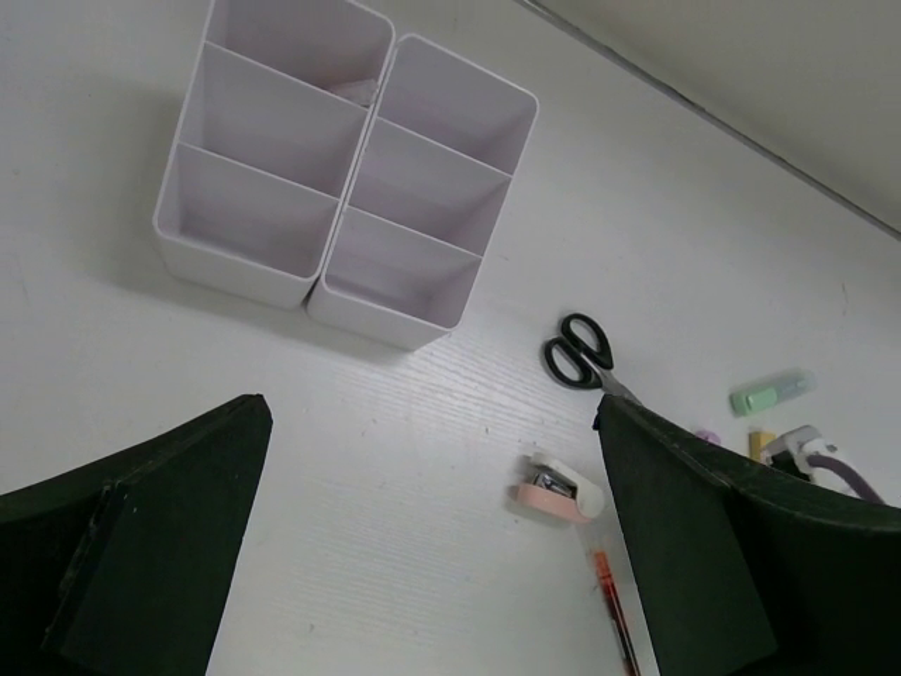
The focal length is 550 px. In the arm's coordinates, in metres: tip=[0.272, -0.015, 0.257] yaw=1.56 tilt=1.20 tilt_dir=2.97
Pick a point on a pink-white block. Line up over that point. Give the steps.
Pink-white block: at (556, 487)
Where the gripper would land: (304, 464)
Error right in the image ≈ 0.187 m
Error up in the image ≈ -0.014 m
Image right, in the arm's axes = (cos(yaw), sin(yaw)) = (cos(1.56), sin(1.56)) = (0.011, 1.000)
Image up, in the arm's axes = (-sin(yaw), cos(yaw)) = (-1.000, 0.011)
Move = error right × image right + error up × image up = 0.187 × (0.011, 1.000) + (-0.014) × (-1.000, 0.011) = (0.016, 0.187) m
New position = tip + move = (0.272, -0.015) + (0.016, 0.187) = (0.288, 0.172) m
Distance to move = √(0.016² + 0.187²) = 0.188 m
Lined up already (within 0.02 m)? 0.188 ≥ 0.02, so no
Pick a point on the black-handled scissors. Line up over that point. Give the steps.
Black-handled scissors: at (580, 354)
Where the gripper would land: (304, 464)
Error right in the image ≈ 0.224 m
Error up in the image ≈ 0.097 m
Image right, in the arm's axes = (cos(yaw), sin(yaw)) = (cos(1.56), sin(1.56)) = (0.011, 1.000)
Image up, in the arm's axes = (-sin(yaw), cos(yaw)) = (-1.000, 0.011)
Move = error right × image right + error up × image up = 0.224 × (0.011, 1.000) + 0.097 × (-1.000, 0.011) = (-0.095, 0.225) m
New position = tip + move = (0.272, -0.015) + (-0.095, 0.225) = (0.177, 0.210) m
Distance to move = √((-0.095)² + 0.225²) = 0.244 m
Lined up already (within 0.02 m)? 0.244 ≥ 0.02, so no
